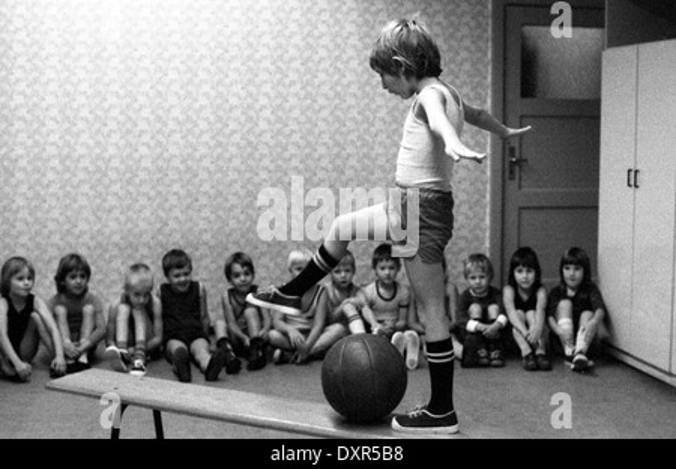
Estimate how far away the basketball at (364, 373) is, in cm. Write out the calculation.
Endpoints: (364, 333), (364, 424)
Actual size ≈ 29.8 cm
Apparent size = 424 - 333 = 91 px
Focal length ≈ 960 px
Distance from the camera = focal length × actual size / apparent size = 960 × 29.8 / 91 = 314.4 cm
